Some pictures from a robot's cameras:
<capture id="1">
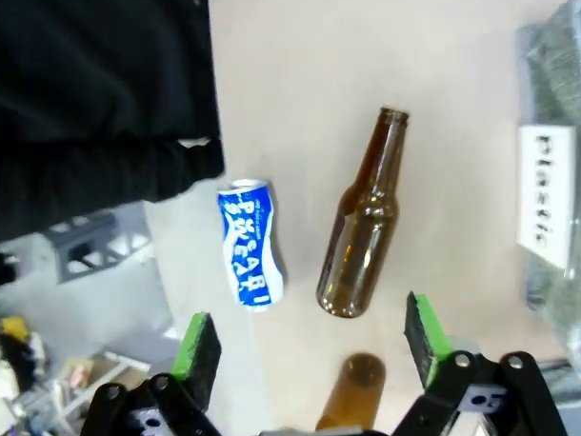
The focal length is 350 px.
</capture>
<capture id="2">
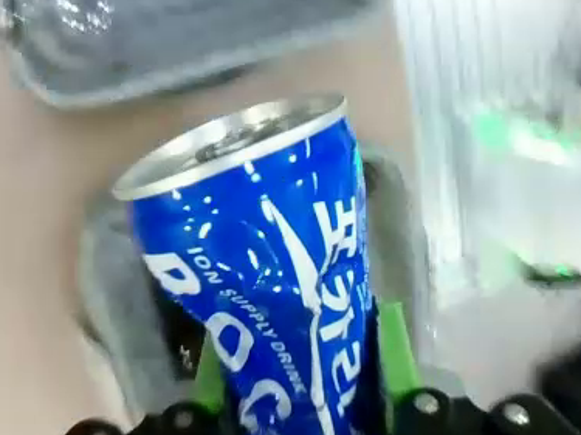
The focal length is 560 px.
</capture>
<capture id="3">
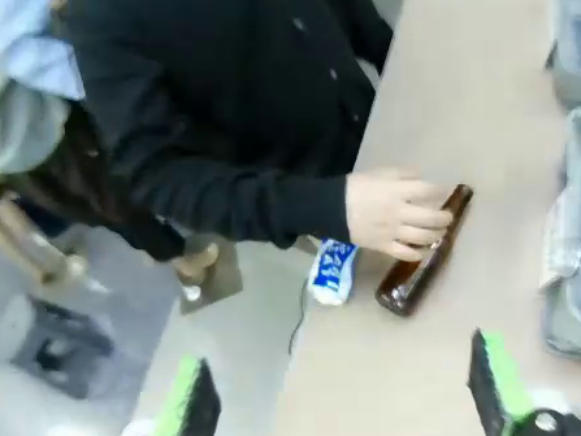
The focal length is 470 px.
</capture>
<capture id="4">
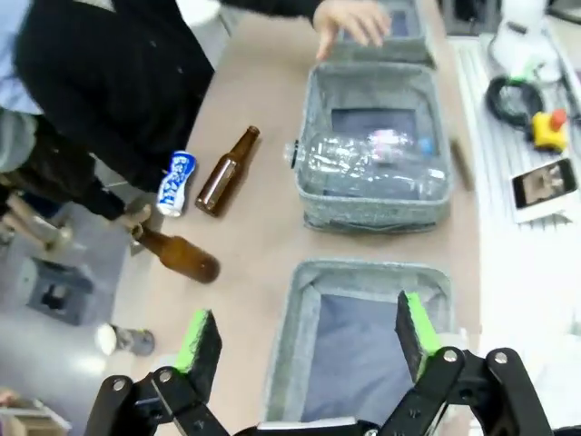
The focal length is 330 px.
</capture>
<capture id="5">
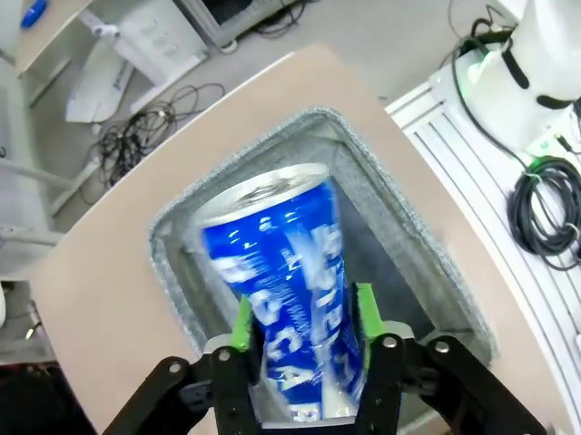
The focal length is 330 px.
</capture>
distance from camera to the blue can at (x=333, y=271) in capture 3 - 24 inches
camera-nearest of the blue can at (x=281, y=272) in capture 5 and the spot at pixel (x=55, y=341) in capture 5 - the blue can at (x=281, y=272) in capture 5
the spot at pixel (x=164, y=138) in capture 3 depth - 24 inches
